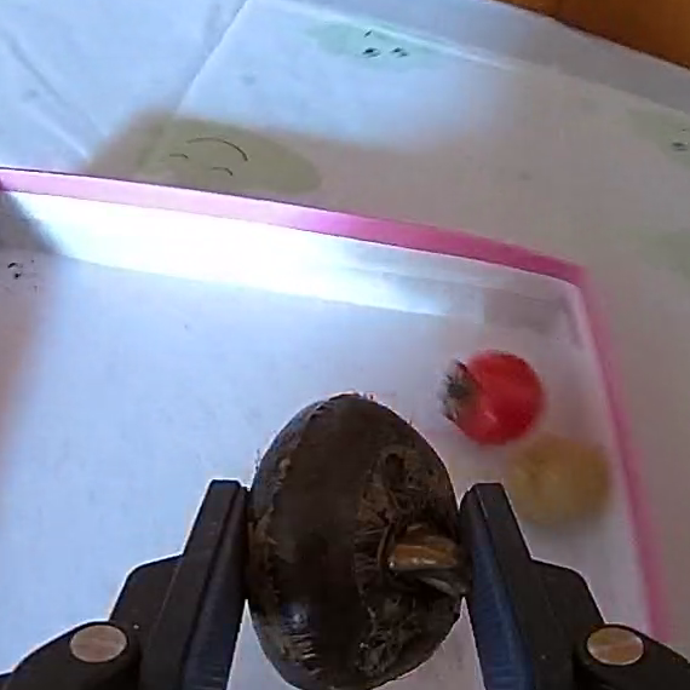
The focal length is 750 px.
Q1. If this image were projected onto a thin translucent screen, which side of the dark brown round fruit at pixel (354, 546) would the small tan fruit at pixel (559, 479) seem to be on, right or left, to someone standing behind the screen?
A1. left

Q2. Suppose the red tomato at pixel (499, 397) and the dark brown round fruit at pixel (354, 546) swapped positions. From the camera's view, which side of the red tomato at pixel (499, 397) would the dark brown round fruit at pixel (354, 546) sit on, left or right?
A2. right

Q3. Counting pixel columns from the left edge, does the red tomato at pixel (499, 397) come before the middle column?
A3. no

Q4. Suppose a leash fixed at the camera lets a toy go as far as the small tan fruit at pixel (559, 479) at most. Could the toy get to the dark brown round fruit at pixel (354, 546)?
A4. yes

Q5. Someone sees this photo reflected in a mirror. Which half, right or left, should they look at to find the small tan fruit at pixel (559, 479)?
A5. left

